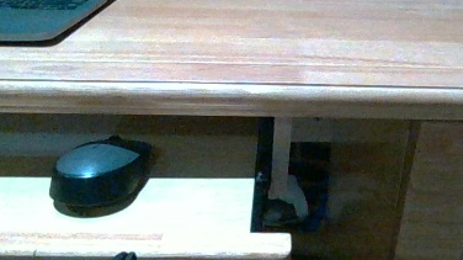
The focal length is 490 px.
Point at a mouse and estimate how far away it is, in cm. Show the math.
Pixel: (101, 175)
Opposite edges: (52, 175), (147, 175)
Span in the image = 147 - 52 = 95 px
Actual span ≈ 6.6 cm
Distance = focal length * actual span / span in the image = 490 * 6.6 / 95 = 34.0 cm
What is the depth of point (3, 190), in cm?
35.8
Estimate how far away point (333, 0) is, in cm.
58.9
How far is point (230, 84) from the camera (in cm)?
34.3
